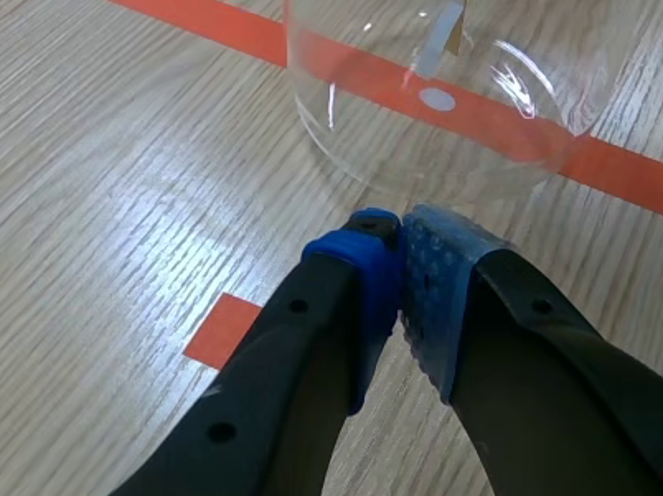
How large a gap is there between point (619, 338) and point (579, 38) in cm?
11.8

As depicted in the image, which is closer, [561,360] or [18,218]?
[561,360]

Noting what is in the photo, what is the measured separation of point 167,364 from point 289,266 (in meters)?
0.04

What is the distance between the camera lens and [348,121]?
0.21 meters

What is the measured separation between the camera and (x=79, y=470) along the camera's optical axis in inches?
6.05

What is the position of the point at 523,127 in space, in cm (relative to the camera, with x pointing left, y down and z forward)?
(-6.2, -3.9, 20.5)

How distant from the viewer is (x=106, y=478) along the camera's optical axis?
0.499ft

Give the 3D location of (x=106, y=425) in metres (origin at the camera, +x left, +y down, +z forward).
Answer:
(0.054, 0.043, 0.159)

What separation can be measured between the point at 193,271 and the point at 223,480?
0.366 feet

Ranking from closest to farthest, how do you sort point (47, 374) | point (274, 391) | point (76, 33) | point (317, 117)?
point (274, 391) → point (47, 374) → point (317, 117) → point (76, 33)

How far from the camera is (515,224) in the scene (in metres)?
0.19

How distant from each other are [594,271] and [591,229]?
0.045 ft

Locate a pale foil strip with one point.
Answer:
(439, 43)

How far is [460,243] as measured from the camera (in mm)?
124

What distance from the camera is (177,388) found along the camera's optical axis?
0.535ft

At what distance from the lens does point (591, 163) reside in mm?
197

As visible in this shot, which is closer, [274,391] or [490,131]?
[274,391]

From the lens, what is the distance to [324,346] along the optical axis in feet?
0.33
